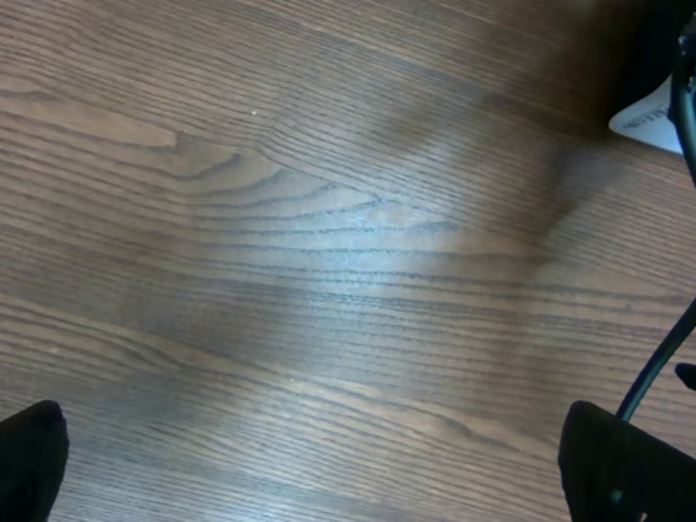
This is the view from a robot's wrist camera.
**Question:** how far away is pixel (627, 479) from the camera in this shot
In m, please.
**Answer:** 0.074

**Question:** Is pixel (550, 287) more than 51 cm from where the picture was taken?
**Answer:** nope

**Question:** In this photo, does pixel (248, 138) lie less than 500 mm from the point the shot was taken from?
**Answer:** yep

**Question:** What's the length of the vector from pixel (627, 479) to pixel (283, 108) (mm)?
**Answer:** 269

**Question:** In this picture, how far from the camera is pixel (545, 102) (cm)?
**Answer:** 33.4

